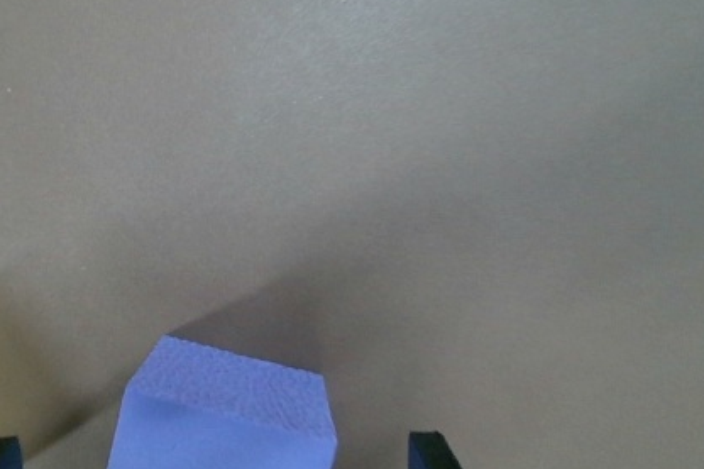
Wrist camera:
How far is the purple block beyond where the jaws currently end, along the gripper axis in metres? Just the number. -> 0.015
